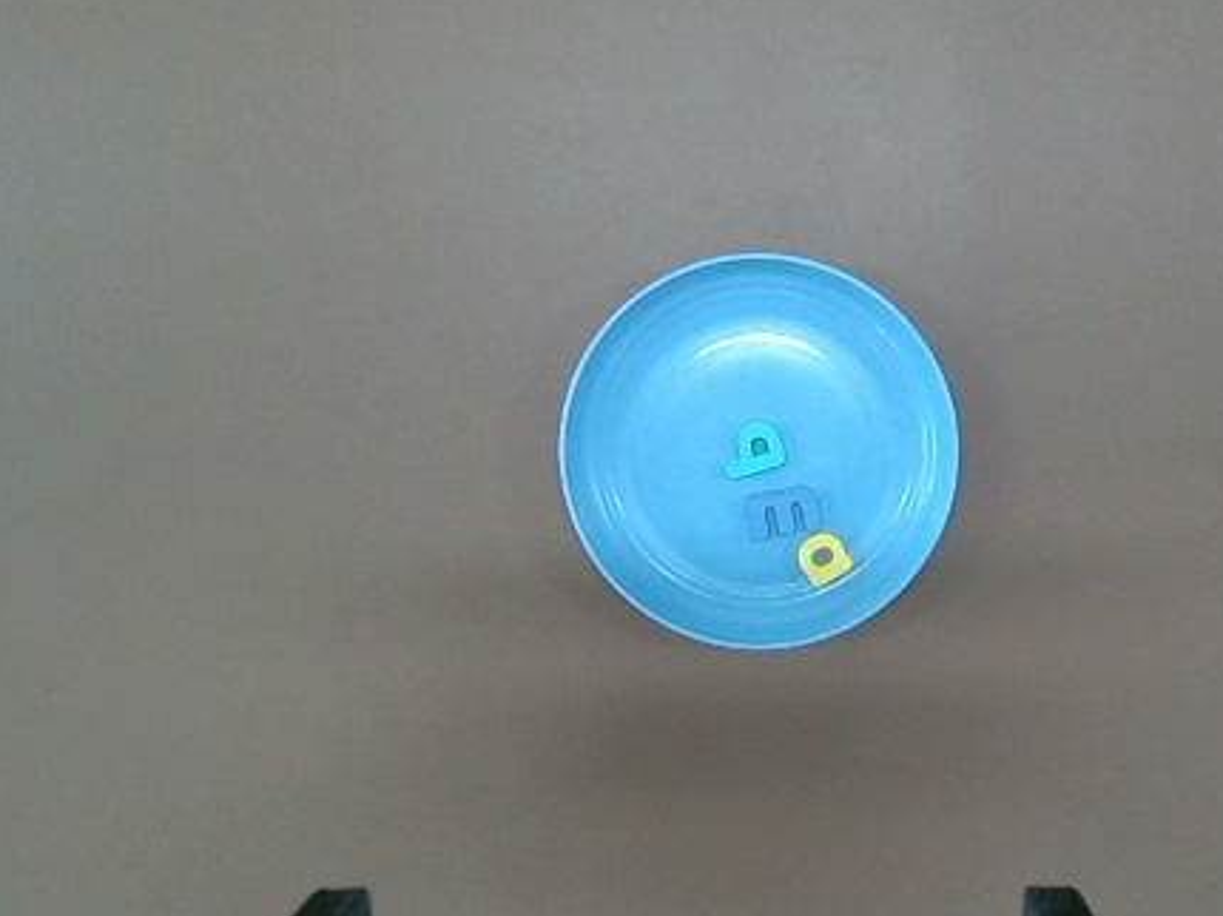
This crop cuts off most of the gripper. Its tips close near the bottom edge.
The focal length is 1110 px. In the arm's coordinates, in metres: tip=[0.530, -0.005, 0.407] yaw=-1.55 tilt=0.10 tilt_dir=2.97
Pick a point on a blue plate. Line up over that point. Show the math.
Blue plate: pixel (757, 425)
Spot straight below the gripper: (766, 471)
Offset right in the picture ~ -0.005 m
Offset up in the picture ~ 0.023 m
Picture right, in the arm's axes = (cos(yaw), sin(yaw)) = (cos(-1.55), sin(-1.55)) = (0.021, -1.000)
Picture up, in the arm's axes = (-sin(yaw), cos(yaw)) = (1.000, 0.021)
Move = offset right * picture right + offset up * picture up = -0.005 * (0.021, -1.000) + 0.023 * (1.000, 0.021) = (0.023, 0.005) m
Goal = tip + move = (0.530, -0.005) + (0.023, 0.005) = (0.553, 0.000) m
Distance to move = sqrt(0.023**2 + 0.005**2) = 0.024 m
Lined up to begin with (within 0.02 m)? 0.024 >= 0.02, so no
